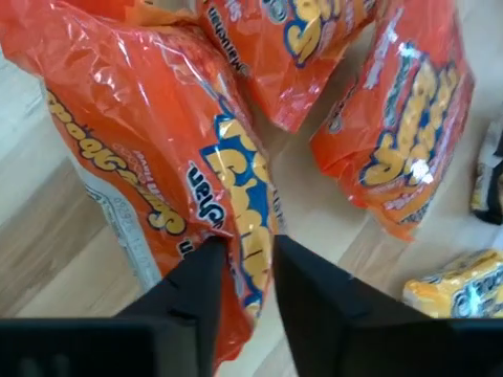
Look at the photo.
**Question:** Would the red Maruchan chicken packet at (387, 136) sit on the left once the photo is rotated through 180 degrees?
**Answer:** yes

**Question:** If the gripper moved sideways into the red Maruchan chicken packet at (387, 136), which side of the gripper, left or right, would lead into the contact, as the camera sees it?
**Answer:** right

